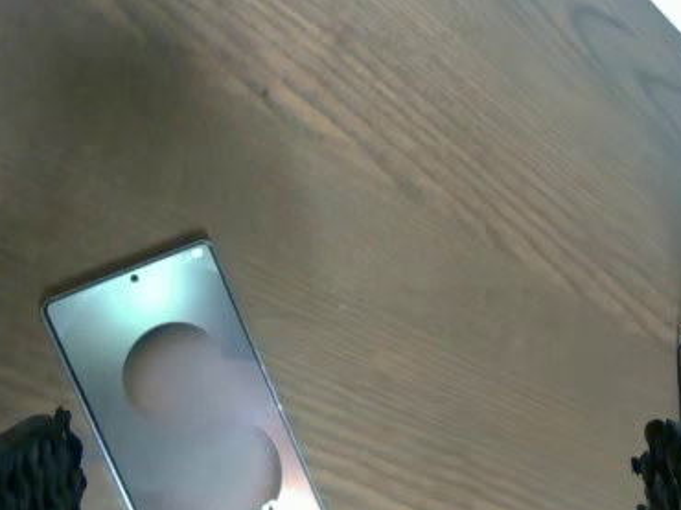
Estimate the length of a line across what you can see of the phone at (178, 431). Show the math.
Actual span: about 7.7 cm
Endpoints: (108, 462), (272, 391)
Span in pixels = sqrt((272 - 108)^2 + (462 - 391)^2) = 179 px
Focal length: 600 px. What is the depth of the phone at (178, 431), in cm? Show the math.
Distance = focal length * actual span / span in pixels = 600 * 7.7 / 179 = 25.8 cm
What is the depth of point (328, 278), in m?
0.33
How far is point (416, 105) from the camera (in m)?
0.39
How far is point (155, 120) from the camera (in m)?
0.29
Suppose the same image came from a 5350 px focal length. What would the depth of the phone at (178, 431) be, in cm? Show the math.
Distance = focal length * actual span / span in pixels = 5350 * 7.7 / 179 = 230.1 cm
